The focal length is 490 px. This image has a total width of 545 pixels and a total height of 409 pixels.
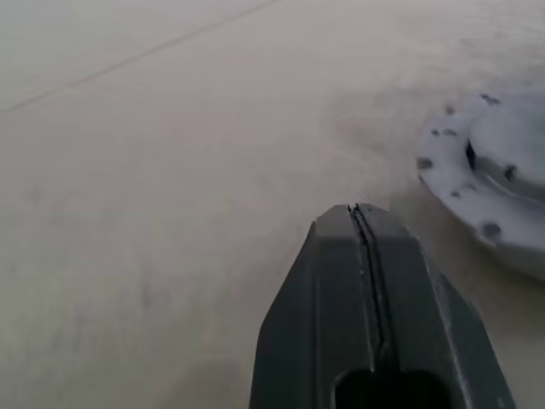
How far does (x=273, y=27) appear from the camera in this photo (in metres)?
0.321

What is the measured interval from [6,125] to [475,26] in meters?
0.275

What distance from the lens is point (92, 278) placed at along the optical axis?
0.556 feet

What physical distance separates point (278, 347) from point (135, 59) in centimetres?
27.5

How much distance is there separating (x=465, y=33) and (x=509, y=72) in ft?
0.184

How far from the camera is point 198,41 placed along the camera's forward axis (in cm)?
31.4

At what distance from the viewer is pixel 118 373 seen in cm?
14.1

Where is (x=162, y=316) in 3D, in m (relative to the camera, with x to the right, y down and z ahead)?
(-0.033, 0.034, 0.155)

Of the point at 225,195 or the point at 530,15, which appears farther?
the point at 530,15

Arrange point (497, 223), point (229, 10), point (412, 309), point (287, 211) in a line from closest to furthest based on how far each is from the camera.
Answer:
point (412, 309), point (497, 223), point (287, 211), point (229, 10)

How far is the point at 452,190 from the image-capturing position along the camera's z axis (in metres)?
0.134

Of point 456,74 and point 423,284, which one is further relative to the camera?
point 456,74

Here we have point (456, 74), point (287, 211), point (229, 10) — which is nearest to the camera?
point (287, 211)

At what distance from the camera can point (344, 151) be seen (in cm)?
20.9

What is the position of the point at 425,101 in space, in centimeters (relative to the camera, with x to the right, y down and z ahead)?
(7.5, -5.0, 23.1)

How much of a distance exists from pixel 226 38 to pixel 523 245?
247 mm

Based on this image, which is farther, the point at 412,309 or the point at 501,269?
the point at 501,269

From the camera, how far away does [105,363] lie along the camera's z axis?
5.65 inches

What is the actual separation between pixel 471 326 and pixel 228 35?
0.291 metres

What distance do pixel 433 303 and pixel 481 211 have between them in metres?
0.073

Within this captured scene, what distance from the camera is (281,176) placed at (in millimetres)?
203

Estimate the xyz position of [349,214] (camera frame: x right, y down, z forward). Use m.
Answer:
(0.014, 0.002, 0.087)

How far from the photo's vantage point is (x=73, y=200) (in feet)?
0.665
